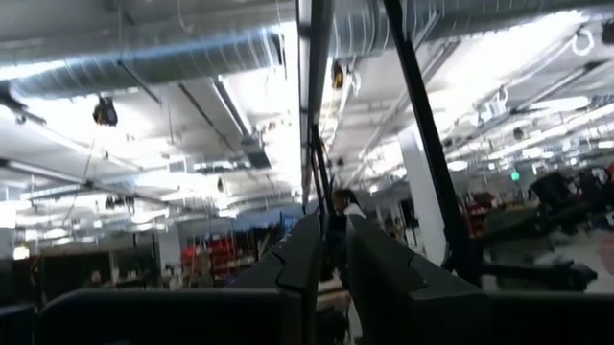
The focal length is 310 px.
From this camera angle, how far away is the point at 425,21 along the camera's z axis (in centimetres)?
213.5

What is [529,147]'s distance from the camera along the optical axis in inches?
190.78

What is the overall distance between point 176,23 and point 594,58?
4392mm

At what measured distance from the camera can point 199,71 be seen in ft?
7.92

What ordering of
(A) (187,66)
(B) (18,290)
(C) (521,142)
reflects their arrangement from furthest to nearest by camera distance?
1. (C) (521,142)
2. (B) (18,290)
3. (A) (187,66)

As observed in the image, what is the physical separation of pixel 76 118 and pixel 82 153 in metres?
0.78

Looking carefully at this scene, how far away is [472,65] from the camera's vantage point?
336.3cm

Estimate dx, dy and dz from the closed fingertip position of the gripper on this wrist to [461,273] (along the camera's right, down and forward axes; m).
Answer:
(0.350, 0.213, 0.620)

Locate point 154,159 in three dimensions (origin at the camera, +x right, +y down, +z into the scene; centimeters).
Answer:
(-226.2, -23.2, 453.2)

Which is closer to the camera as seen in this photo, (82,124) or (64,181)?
(82,124)

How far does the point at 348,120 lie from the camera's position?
4310 millimetres

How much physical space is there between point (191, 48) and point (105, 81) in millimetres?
799

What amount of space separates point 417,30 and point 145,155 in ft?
12.88

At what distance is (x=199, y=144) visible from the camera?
172.86 inches

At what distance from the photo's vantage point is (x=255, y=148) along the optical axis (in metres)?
4.62

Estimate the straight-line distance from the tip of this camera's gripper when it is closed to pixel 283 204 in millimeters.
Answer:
5305

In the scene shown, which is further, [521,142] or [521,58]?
[521,142]

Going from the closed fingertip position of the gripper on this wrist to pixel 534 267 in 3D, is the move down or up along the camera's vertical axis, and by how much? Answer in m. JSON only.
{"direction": "down", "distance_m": 0.215}

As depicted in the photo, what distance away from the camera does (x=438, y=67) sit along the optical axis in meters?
3.32

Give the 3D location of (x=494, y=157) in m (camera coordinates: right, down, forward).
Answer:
(2.948, -0.283, 4.912)

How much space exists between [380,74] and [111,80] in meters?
2.59

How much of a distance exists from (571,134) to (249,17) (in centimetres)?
517.6

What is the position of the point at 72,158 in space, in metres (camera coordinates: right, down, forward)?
(-3.079, -0.218, 3.996)

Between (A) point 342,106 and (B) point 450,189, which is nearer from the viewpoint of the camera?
(B) point 450,189

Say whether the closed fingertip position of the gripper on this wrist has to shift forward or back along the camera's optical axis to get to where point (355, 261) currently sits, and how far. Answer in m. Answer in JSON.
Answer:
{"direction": "back", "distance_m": 0.018}

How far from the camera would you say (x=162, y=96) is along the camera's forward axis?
3328mm

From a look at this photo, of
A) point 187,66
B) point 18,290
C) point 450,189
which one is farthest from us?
point 18,290
